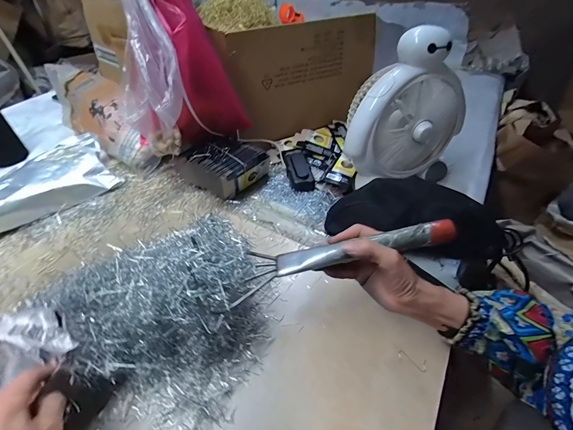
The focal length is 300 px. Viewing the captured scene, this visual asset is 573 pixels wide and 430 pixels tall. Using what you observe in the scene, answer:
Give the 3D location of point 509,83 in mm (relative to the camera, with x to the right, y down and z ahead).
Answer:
(771, -454, 1028)

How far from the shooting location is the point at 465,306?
346 millimetres

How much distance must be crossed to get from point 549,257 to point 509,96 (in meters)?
0.543

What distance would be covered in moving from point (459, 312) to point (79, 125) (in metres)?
0.827

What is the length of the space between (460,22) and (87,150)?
4.588ft

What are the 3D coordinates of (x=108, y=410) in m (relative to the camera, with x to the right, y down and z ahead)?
(-0.207, 0.227, 0.346)

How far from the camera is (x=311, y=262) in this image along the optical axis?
351 millimetres

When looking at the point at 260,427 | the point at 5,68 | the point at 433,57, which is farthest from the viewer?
the point at 5,68

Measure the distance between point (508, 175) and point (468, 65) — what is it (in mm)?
505

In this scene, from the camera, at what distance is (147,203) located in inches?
23.54

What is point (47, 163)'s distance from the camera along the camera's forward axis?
57.2cm

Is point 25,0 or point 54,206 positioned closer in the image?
point 54,206

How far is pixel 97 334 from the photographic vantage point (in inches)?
13.63

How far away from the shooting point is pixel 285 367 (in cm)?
38.2

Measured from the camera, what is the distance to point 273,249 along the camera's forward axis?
1.703 feet

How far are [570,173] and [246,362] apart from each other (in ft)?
2.903

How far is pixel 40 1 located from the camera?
192.8 cm

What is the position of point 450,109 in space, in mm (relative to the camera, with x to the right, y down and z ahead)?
(320, -207, 582)

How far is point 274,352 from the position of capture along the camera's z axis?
0.393 metres

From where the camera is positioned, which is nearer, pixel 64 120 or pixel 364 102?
pixel 364 102

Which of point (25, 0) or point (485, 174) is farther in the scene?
point (25, 0)

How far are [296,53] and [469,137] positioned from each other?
1.531 feet

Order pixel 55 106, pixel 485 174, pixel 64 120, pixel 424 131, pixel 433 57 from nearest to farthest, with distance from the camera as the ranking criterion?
pixel 433 57 < pixel 424 131 < pixel 485 174 < pixel 64 120 < pixel 55 106
